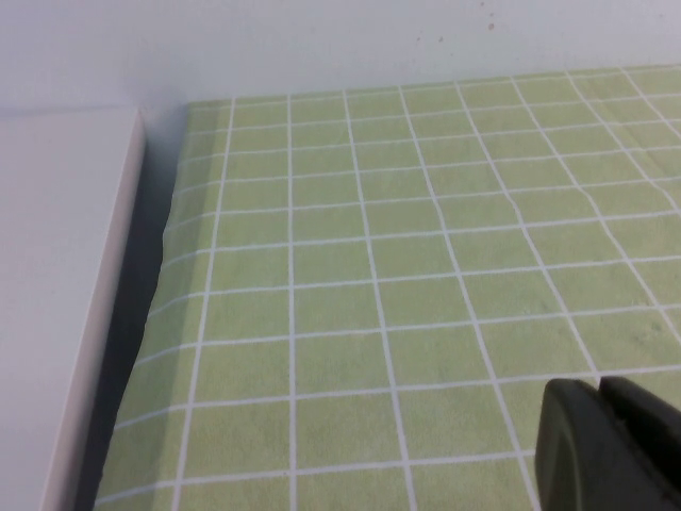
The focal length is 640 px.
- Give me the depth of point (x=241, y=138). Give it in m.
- 0.53 metres
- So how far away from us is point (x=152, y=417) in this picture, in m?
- 0.31 metres
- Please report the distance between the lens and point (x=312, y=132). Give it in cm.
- 54 centimetres
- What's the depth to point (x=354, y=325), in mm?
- 356 millimetres
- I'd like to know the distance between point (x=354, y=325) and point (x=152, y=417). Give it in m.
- 0.12 metres
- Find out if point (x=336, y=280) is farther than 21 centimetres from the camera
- yes
